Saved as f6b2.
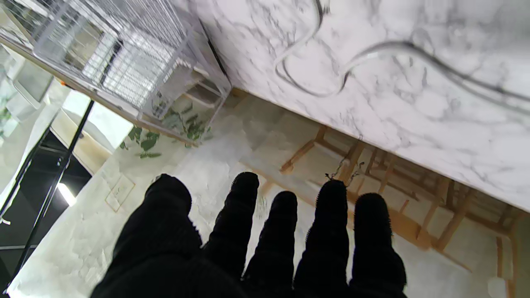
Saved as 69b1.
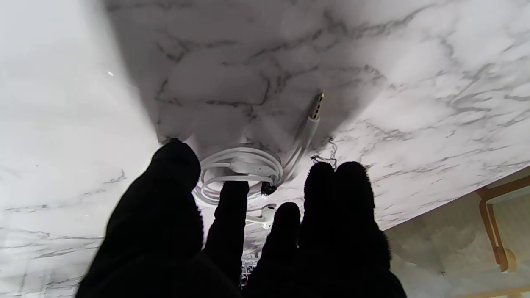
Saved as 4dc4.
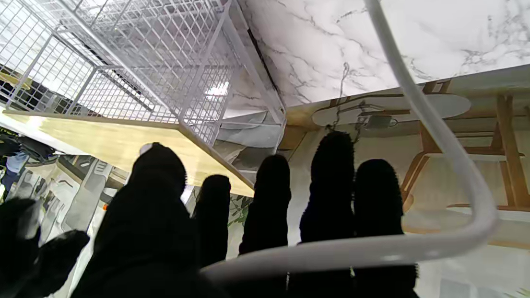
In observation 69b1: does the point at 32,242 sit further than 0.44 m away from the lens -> No
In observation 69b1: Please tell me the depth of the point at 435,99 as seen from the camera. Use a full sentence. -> Judging by eye, the point at 435,99 is 0.136 m from the camera.
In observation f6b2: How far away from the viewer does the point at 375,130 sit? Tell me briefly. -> The point at 375,130 sits 0.360 m from the camera.
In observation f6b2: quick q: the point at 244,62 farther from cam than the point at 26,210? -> No
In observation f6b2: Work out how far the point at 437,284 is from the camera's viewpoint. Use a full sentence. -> Along the camera's viewing axis, the point at 437,284 is 0.502 m out.
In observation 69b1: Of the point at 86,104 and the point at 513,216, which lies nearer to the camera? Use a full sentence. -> In the comparison between the point at 86,104 and the point at 513,216, the closer to the camera is the point at 86,104.
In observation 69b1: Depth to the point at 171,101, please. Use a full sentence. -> Relative to the camera, the point at 171,101 sits at a depth of 0.097 m.
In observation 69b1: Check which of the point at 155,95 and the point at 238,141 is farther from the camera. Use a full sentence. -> Between the point at 155,95 and the point at 238,141, the greater distance from the camera belongs to the point at 238,141.
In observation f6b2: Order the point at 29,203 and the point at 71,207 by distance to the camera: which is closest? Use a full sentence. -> Comparing the point at 29,203 with the point at 71,207, the nearer to the camera is the point at 71,207.
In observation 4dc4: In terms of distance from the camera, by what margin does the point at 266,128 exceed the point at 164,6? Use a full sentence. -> The point at 266,128 is farther from the camera than the point at 164,6 by 0.604 m.
